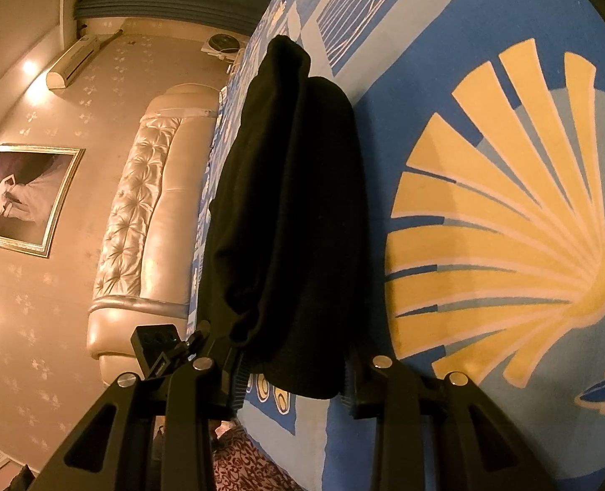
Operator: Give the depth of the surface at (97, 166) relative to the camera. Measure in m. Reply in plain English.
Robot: Roughly 1.38 m.
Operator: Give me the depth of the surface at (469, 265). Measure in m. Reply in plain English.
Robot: About 0.07 m from the camera.
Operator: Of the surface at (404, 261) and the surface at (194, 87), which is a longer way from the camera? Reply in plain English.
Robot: The surface at (194, 87) is further away.
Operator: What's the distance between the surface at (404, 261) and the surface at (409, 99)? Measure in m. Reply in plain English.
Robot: Roughly 0.08 m.
